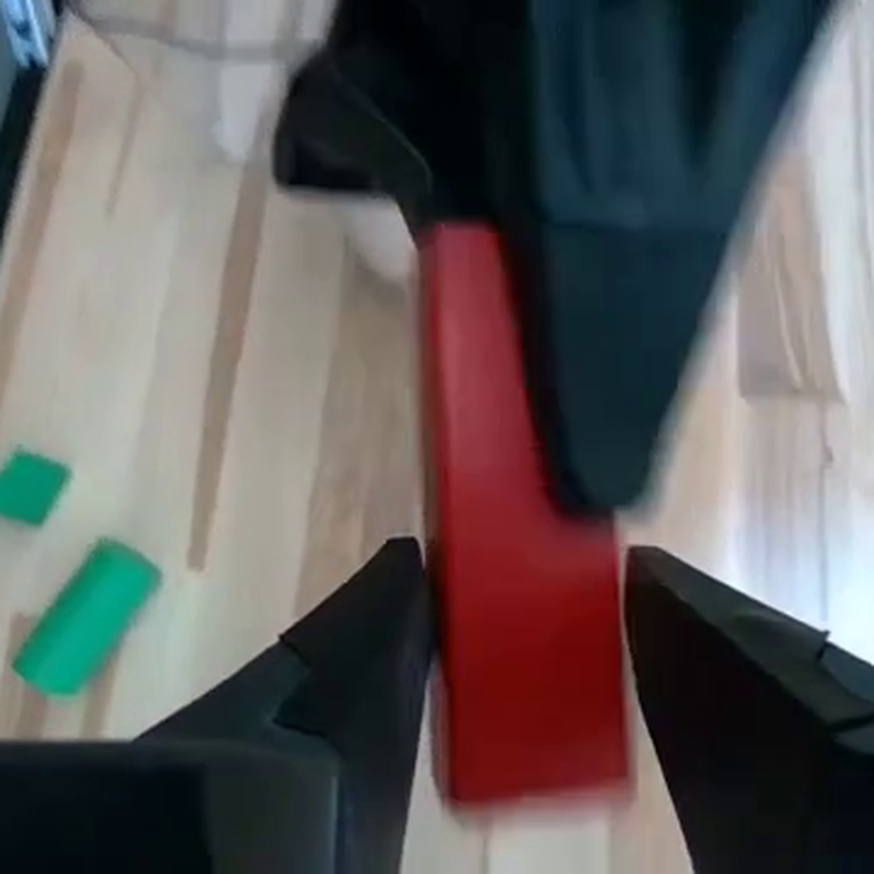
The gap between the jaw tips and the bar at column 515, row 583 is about 0.6 centimetres.
